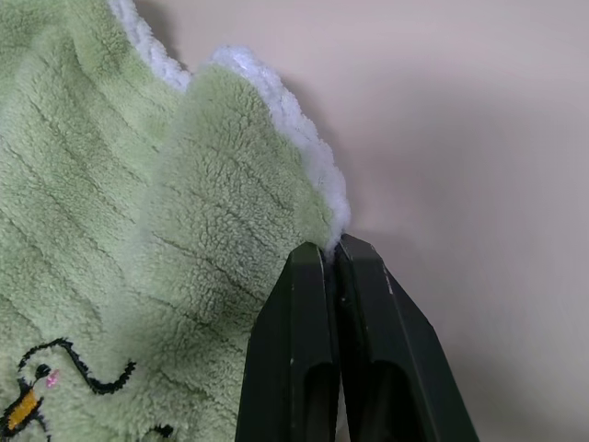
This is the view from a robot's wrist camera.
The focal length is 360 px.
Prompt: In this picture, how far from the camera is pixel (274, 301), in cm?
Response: approximately 7.0 cm

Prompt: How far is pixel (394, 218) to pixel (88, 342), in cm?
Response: approximately 8.6 cm

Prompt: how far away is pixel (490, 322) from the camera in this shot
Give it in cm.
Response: approximately 9.4 cm

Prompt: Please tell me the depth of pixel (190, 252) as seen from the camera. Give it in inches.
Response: approximately 3.5 in

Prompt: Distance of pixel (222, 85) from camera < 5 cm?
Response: nope

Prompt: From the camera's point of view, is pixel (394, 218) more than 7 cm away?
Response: yep

